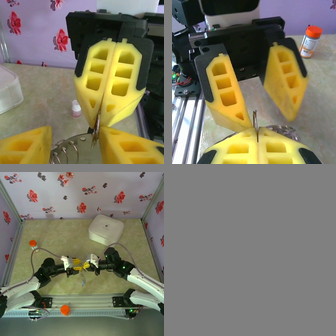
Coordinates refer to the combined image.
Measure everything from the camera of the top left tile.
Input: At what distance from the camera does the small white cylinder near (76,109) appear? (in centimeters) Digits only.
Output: 38.7
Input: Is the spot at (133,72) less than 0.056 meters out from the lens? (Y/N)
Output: N.
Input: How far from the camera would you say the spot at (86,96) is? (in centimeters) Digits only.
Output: 9.7
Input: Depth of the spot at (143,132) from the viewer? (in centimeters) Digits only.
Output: 36.9
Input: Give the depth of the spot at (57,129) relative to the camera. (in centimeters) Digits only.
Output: 36.6
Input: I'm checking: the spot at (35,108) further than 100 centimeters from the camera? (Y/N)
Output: N.
